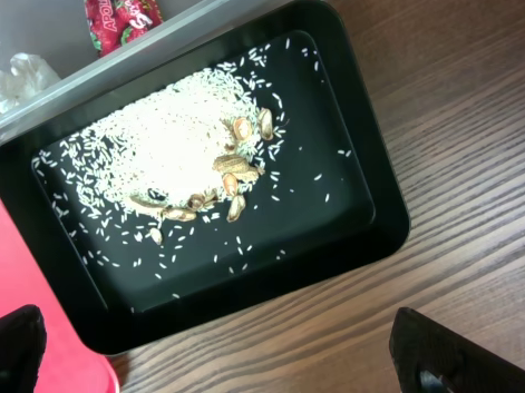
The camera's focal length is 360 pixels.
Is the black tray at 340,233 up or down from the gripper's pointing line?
Down.
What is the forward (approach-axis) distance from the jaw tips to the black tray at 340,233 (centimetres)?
About 18.5cm.
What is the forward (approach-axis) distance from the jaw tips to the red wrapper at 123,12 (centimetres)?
About 21.7cm.
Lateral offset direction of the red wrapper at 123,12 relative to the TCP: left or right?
Left.
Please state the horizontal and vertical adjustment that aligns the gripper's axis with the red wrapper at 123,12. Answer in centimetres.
Left: 6.9cm, up: 8.1cm.
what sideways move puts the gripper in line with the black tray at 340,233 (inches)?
Right: 3.9in.
